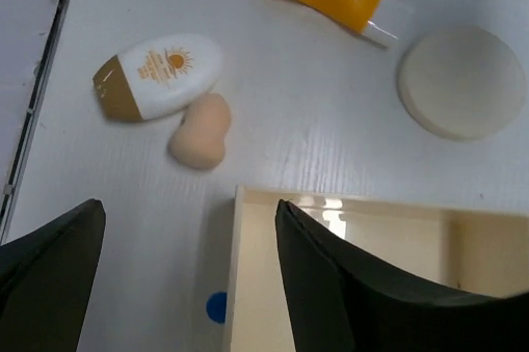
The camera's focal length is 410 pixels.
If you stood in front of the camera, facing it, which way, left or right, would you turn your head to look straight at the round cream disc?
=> left
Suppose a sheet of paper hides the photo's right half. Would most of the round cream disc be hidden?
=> yes
